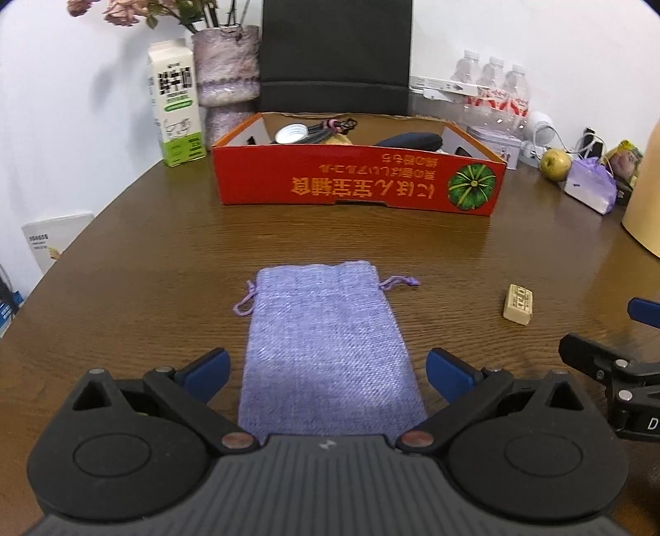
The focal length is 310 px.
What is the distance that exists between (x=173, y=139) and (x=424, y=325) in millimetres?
490

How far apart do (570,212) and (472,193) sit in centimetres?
23.4

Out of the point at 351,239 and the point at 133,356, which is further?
the point at 351,239

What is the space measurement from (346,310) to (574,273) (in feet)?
0.84

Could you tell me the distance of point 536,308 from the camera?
21.3cm

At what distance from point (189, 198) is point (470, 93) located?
476mm

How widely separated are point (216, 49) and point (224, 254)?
38.3 centimetres

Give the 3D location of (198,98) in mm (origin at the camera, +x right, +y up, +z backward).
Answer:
(-227, 309, -440)

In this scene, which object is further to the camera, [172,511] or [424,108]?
[424,108]

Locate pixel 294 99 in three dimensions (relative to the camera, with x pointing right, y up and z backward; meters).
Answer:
(-0.058, 0.297, -0.461)

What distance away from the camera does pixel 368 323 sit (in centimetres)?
19.7

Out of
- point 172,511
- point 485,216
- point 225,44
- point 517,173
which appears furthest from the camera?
point 517,173

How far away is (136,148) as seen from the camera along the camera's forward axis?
593 millimetres

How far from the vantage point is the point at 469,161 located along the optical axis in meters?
0.29

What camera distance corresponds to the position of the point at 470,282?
23.8 cm

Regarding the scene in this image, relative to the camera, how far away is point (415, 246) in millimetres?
277

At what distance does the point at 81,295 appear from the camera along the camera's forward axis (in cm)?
21.6

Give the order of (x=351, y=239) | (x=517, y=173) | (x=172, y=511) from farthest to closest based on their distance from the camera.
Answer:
(x=517, y=173) > (x=351, y=239) > (x=172, y=511)

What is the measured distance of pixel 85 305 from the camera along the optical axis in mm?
207

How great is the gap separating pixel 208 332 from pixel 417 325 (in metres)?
0.14

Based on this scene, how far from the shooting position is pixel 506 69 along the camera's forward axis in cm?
48.6

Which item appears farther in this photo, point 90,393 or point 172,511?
point 90,393

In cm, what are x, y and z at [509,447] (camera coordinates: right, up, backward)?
(3.8, -3.7, -4.9)
